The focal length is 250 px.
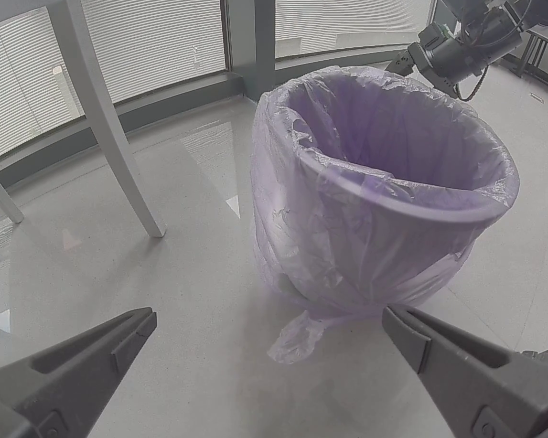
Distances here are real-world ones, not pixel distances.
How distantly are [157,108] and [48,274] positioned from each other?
1.563 ft

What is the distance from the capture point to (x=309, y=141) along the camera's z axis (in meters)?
0.17

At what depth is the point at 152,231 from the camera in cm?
36.8

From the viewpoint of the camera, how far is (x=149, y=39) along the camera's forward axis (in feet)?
1.64

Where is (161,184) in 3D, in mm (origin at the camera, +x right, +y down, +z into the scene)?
(-223, -65, 458)

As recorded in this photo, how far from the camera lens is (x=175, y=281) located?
338mm

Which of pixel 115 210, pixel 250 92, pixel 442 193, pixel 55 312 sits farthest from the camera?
pixel 250 92

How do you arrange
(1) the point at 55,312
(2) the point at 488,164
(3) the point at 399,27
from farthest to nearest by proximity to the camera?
(3) the point at 399,27 > (1) the point at 55,312 > (2) the point at 488,164

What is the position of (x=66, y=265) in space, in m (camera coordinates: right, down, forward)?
(-0.342, 0.087, 0.333)

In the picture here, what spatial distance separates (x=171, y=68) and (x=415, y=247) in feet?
2.42

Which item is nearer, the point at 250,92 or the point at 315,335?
the point at 315,335

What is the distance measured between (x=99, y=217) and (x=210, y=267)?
245mm

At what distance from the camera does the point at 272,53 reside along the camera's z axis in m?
0.57

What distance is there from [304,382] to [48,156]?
0.71 meters

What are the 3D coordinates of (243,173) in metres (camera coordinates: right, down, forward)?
(-0.061, -0.090, 0.484)

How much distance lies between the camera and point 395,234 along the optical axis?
0.13m

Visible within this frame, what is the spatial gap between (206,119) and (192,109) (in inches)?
2.97

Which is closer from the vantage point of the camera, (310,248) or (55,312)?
(310,248)

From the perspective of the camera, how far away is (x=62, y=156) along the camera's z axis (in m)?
0.49

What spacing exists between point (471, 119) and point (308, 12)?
2.626 ft

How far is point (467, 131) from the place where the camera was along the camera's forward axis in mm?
212

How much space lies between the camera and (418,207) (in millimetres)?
123

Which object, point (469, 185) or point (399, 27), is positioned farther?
point (399, 27)
